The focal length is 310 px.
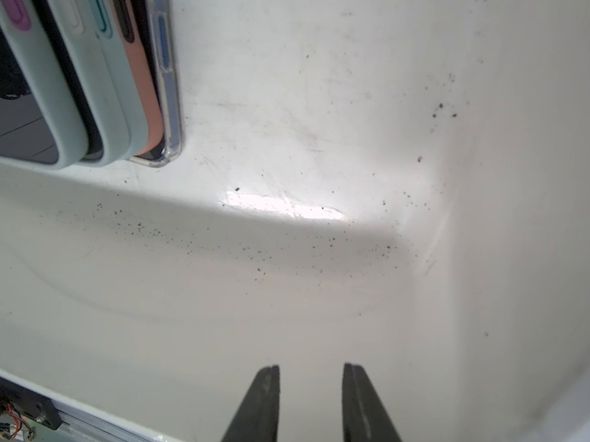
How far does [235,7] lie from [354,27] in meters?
0.045

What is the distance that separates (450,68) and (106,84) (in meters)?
0.120

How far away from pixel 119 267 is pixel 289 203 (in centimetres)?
10.6

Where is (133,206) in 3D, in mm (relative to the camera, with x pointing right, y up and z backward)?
(-94, 8, -185)

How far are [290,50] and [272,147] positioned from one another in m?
0.038

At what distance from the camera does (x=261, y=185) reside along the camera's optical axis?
5.88 inches

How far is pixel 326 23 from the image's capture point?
0.107m

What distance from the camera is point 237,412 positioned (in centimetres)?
7.7

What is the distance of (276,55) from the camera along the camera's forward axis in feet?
0.386

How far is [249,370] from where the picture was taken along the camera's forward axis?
131 millimetres

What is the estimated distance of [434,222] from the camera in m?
0.127

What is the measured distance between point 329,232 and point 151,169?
0.099 m

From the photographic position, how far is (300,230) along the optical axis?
154 mm

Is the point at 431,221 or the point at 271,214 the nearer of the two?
the point at 431,221

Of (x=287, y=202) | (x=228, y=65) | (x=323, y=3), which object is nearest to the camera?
(x=323, y=3)

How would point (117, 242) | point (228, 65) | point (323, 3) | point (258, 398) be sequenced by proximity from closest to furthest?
point (258, 398)
point (323, 3)
point (228, 65)
point (117, 242)

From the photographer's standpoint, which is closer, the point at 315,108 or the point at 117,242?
the point at 315,108

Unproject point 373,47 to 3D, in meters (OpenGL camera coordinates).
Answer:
(0.028, 0.057, -0.106)

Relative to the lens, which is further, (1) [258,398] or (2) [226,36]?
(2) [226,36]

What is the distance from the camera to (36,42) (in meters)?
0.097

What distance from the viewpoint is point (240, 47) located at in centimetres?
12.1

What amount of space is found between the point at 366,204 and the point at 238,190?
0.063 meters

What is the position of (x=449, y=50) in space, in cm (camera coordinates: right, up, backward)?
(5.1, 5.3, -9.7)
